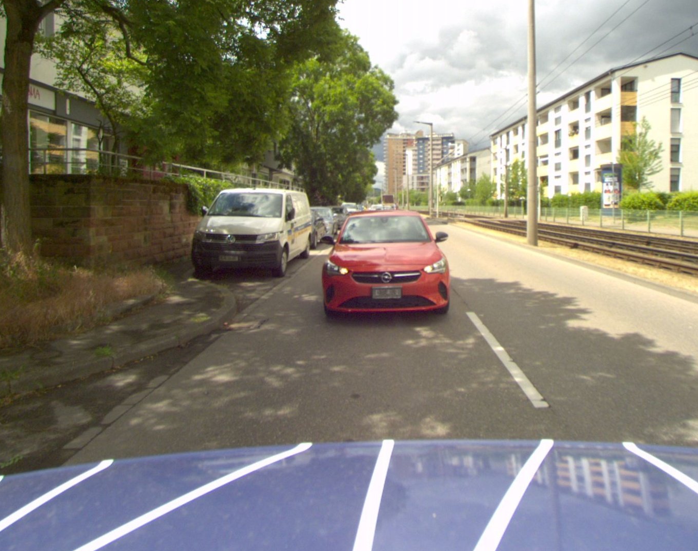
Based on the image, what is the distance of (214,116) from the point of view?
5.06 meters

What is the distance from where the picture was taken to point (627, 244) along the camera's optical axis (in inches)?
700

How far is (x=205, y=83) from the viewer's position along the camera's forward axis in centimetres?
490

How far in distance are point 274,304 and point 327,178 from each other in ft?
92.9

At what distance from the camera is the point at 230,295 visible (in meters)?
9.04

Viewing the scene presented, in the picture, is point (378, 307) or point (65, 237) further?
point (65, 237)

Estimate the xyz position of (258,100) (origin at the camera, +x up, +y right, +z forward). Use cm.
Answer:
(259, -133, 676)

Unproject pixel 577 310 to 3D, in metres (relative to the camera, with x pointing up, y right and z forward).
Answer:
(-0.51, 3.45, 6.92)

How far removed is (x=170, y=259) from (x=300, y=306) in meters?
4.55

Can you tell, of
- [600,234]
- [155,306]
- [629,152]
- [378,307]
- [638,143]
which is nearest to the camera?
[378,307]

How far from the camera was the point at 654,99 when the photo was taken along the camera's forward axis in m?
38.3

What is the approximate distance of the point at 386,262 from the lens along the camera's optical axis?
624cm

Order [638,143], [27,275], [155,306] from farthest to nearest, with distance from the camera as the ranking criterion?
[638,143] > [155,306] > [27,275]

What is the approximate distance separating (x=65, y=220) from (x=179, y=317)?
9.97 feet

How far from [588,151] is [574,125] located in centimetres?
562

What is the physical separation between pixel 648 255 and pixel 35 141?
18.4 meters

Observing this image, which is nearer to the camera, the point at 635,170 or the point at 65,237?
the point at 65,237

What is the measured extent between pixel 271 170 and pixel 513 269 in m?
36.0

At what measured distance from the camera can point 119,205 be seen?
8944 millimetres

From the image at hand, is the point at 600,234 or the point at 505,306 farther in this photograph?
the point at 600,234

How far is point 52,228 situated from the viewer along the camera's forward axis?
810cm

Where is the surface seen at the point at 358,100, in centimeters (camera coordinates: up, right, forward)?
(1131, 64, 2909)

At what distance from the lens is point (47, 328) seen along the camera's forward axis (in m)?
5.23
